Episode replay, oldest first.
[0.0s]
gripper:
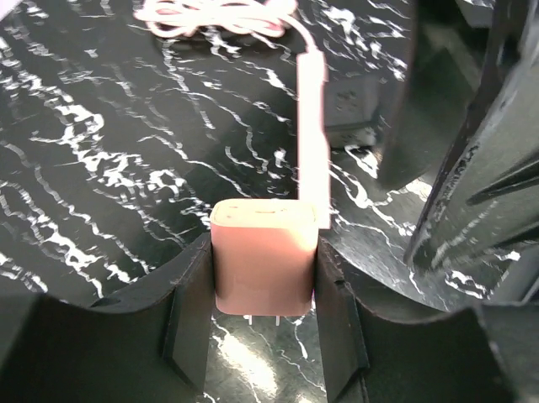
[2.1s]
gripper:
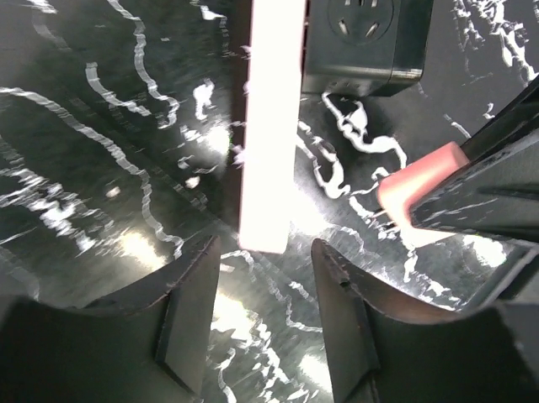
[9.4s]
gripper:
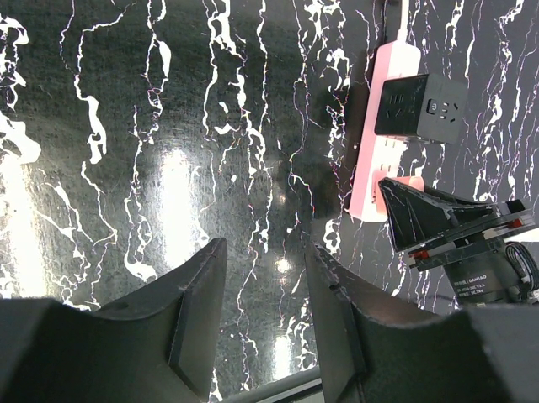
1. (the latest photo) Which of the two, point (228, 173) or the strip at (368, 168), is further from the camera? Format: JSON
{"estimate": "strip at (368, 168)"}
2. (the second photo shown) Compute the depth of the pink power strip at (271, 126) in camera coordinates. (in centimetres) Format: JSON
{"estimate_cm": 17.5}
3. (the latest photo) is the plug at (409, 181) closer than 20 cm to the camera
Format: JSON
{"estimate": false}
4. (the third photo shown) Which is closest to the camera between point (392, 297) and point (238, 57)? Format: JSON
{"estimate": "point (392, 297)"}
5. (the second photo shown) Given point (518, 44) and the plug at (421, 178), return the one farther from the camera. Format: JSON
{"estimate": "point (518, 44)"}
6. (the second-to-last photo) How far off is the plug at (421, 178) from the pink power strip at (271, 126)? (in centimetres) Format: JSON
{"estimate_cm": 8.2}
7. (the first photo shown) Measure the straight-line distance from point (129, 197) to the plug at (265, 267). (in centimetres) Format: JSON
{"estimate_cm": 32.0}
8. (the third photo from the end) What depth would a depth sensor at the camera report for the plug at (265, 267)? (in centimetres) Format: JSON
{"estimate_cm": 12.4}
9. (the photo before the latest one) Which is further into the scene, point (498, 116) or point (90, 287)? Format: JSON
{"estimate": "point (90, 287)"}
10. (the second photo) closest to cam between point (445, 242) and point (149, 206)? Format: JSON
{"estimate": "point (149, 206)"}
